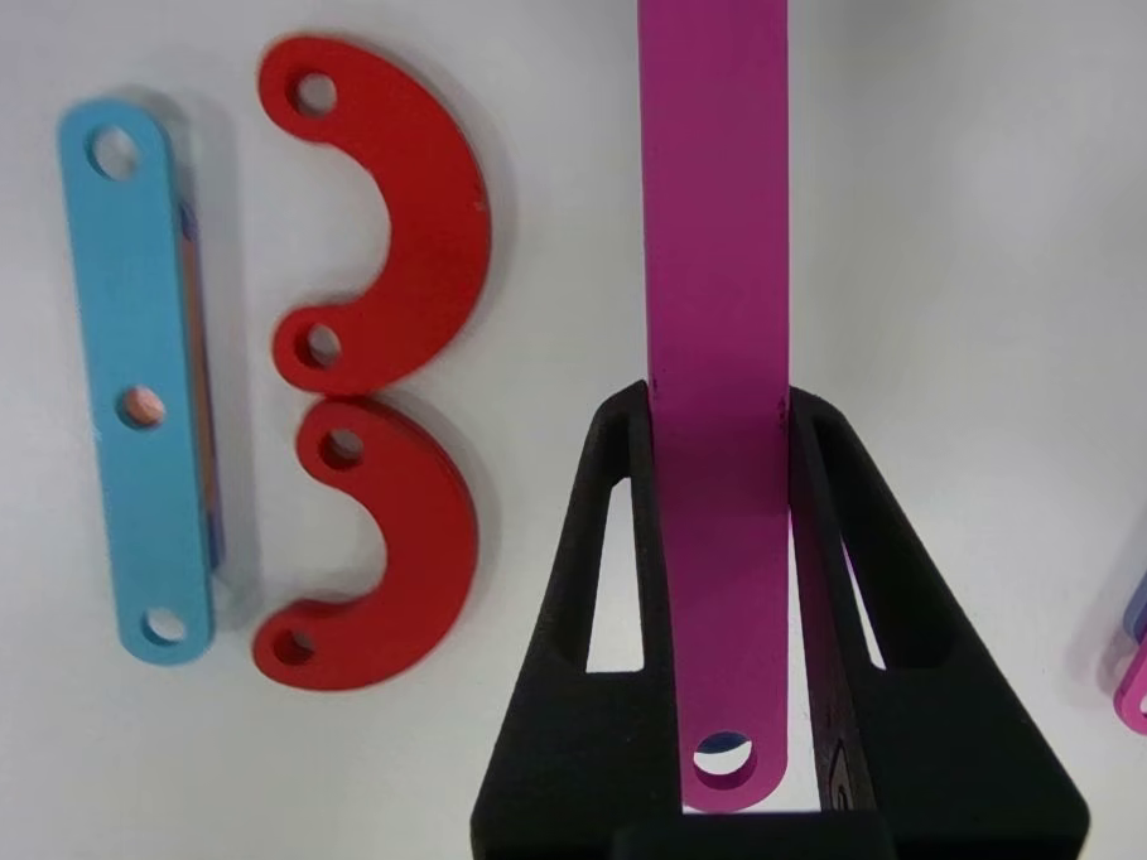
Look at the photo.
Prompt: Tell me the distance from the viewpoint to the blue bar. [metres] Number only.
Response: 0.166

Prompt: In the real world, how wide is the blue bar? [metres] Number only.
Response: 0.022

Prompt: Tell me how long the blue bar is, end to end. [metres] Number only.
Response: 0.119

